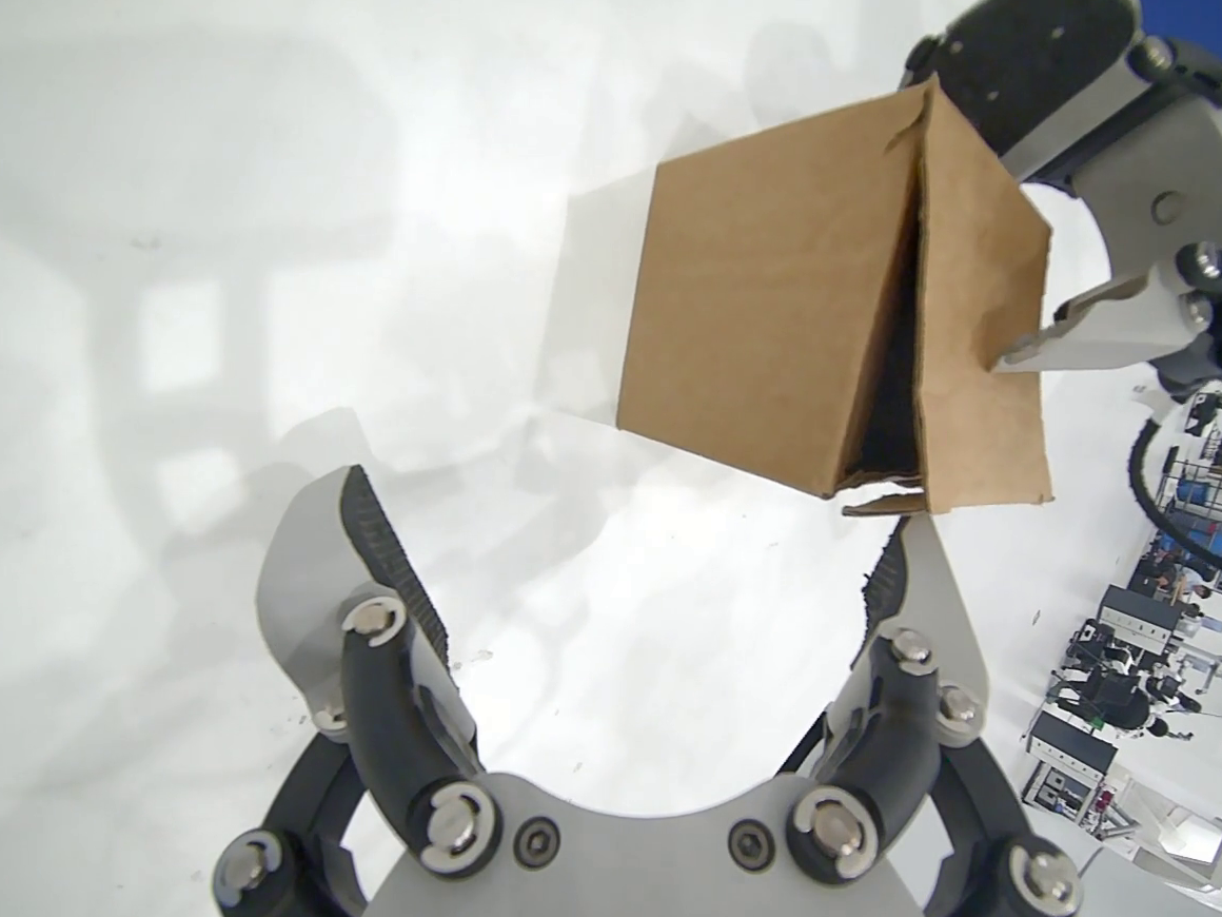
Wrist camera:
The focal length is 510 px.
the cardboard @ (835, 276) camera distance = 10.3 centimeters
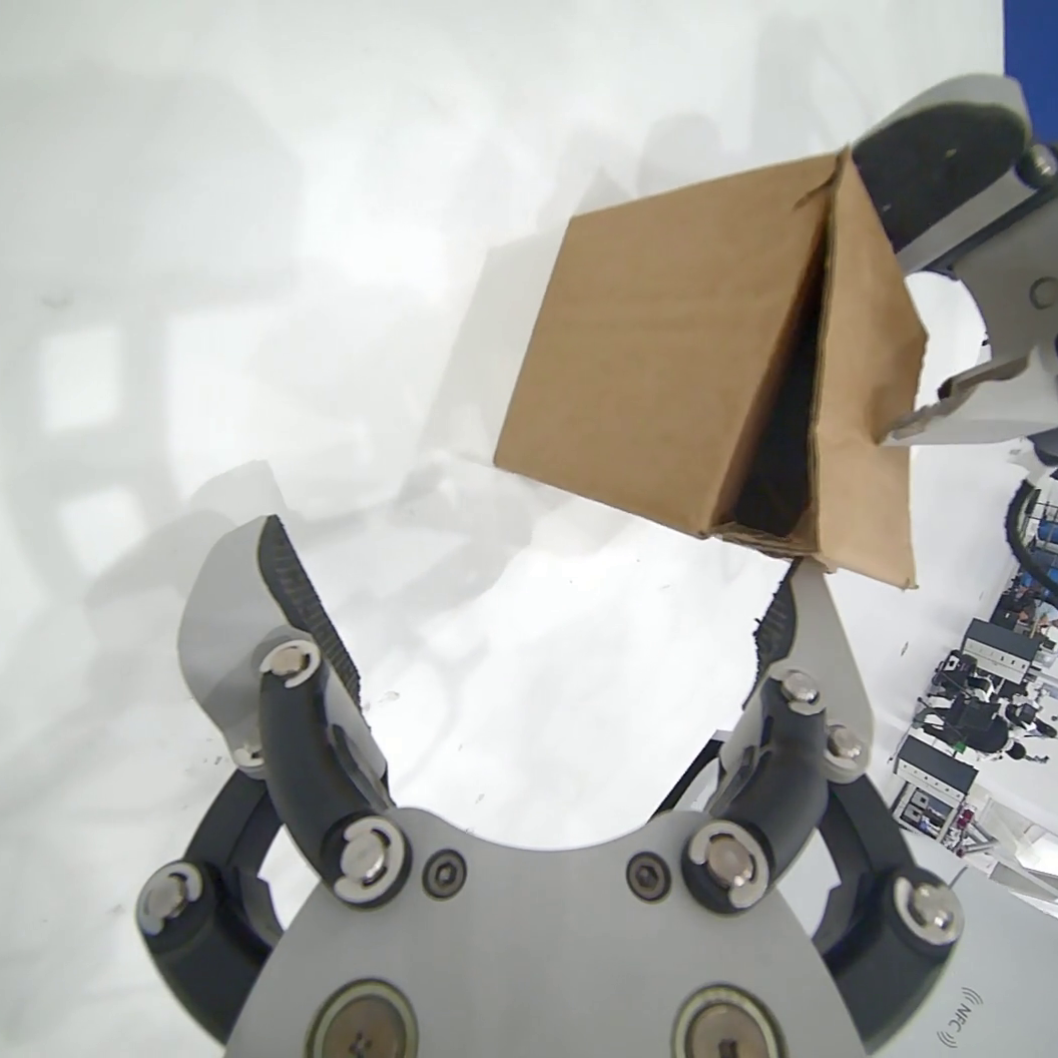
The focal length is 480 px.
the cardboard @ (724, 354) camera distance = 10.2 centimeters
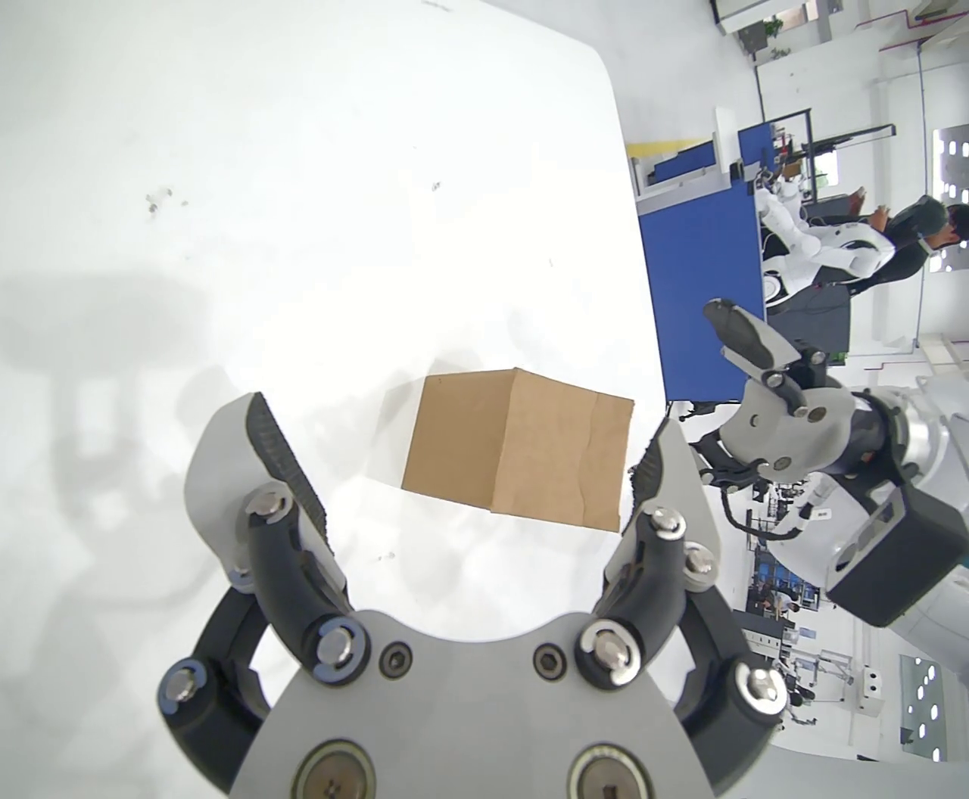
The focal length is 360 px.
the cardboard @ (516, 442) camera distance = 20.1 centimeters
